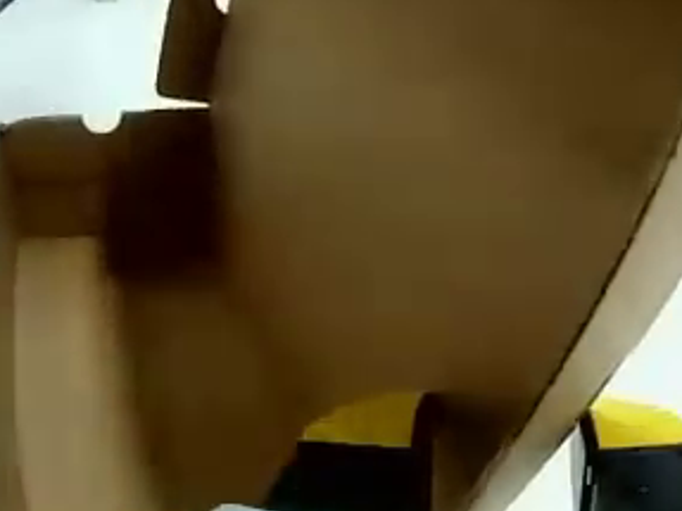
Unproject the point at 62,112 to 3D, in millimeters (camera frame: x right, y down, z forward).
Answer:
(-306, -129, 459)

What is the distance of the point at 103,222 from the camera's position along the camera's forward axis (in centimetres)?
30.2

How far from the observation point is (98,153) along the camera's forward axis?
0.28 m

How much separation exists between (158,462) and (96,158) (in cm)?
17.5

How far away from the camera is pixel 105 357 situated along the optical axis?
24.1 cm

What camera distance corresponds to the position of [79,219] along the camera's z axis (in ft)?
0.97

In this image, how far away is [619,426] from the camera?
83mm

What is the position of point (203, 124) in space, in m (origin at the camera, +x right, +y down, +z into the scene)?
(-0.084, -0.072, 0.280)

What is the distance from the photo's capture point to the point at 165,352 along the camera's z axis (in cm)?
24.9

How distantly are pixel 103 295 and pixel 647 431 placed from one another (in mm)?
273

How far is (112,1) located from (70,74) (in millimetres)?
413

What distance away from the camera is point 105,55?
23.59 inches

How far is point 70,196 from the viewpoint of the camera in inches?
11.22
